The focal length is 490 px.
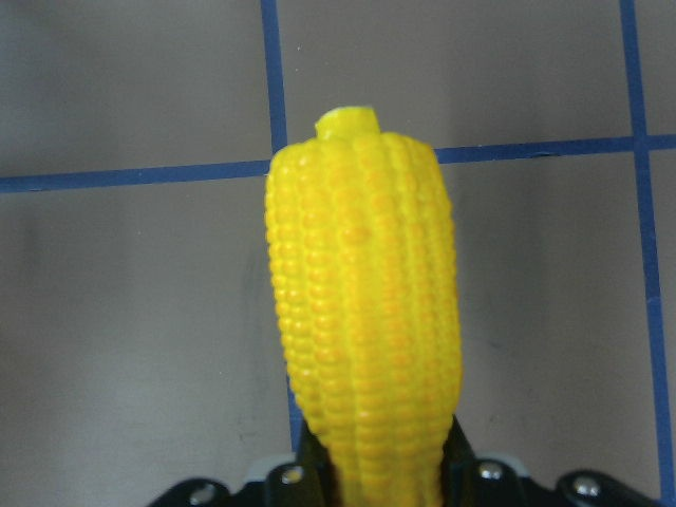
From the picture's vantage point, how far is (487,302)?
1.023ft

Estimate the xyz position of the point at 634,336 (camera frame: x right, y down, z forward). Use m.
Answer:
(0.190, 0.052, 0.314)

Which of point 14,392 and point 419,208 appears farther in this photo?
point 14,392

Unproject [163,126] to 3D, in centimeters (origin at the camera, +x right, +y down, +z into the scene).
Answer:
(-11.1, -8.1, 30.9)

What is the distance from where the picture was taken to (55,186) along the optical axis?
1.007 feet

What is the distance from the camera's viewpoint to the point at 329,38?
311 millimetres

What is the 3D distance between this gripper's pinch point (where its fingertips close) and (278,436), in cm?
16.6

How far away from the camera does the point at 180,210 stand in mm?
308

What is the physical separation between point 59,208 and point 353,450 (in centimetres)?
26.8

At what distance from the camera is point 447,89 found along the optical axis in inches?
12.28

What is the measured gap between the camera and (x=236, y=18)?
1.018ft

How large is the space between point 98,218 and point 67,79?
0.090 metres

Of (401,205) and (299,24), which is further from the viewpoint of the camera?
(299,24)

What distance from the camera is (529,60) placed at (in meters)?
0.313

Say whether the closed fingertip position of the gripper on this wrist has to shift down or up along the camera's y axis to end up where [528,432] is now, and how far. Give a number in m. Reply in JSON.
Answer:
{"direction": "down", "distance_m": 0.055}

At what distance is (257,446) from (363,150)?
9.63 inches

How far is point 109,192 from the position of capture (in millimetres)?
307

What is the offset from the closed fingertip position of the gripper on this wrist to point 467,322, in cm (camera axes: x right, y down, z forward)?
(6.9, -1.5, 15.1)

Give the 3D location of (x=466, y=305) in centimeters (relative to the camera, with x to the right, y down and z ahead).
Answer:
(8.1, 3.2, 31.2)

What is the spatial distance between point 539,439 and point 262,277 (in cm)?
20.4

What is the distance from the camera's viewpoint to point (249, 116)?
309 mm

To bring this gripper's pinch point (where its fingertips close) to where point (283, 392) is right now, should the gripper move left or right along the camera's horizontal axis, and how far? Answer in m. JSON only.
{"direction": "left", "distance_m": 0.047}

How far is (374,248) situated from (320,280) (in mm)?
15

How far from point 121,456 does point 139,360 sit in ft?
0.201
